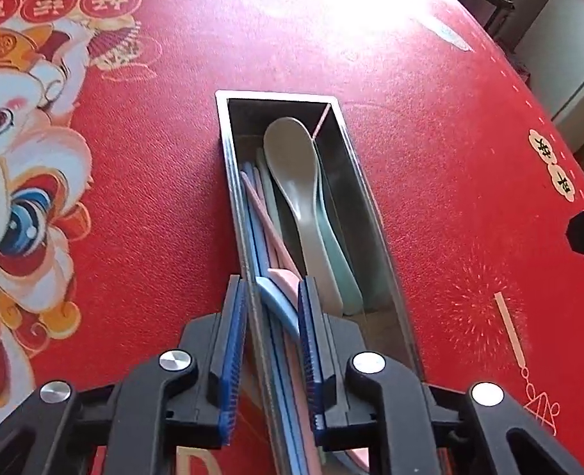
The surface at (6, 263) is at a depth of 20.6 cm.
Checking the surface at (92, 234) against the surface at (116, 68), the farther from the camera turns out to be the surface at (116, 68).
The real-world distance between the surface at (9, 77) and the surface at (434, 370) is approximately 42.3 cm.
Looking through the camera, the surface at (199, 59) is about 33.4 cm away.
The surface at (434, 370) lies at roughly 26.0 cm from the camera.
